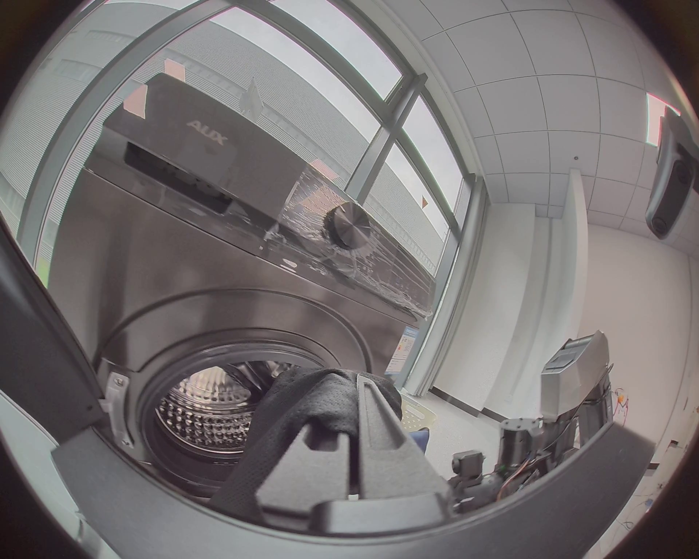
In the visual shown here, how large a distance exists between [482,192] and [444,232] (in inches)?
37.01

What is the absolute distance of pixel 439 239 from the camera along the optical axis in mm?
1886

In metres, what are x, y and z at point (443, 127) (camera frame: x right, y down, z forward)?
(1.006, -1.611, 1.540)

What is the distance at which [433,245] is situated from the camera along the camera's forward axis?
1.83m

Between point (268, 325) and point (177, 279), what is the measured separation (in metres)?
0.11

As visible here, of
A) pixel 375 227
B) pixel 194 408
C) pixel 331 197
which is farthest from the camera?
pixel 194 408

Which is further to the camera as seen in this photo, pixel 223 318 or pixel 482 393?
pixel 482 393

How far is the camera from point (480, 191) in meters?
2.00

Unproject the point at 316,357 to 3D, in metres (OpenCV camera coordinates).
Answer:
(-0.046, 0.112, 0.255)

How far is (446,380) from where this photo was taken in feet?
6.39

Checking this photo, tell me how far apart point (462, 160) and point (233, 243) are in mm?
2768

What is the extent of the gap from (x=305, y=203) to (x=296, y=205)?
0.041 feet

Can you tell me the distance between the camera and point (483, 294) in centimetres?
203.5

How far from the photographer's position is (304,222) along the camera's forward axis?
0.20 m

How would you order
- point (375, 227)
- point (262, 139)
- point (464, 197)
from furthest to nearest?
point (464, 197) > point (375, 227) > point (262, 139)

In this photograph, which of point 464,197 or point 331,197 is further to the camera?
point 464,197

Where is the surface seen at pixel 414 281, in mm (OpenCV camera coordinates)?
(125, 5, 349)

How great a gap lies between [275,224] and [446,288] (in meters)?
2.12

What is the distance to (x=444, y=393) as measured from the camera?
74.98 inches

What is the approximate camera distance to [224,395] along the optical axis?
1.419 feet

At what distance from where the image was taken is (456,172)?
1.95 metres

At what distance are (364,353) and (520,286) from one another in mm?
2495

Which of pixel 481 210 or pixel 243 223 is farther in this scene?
pixel 481 210
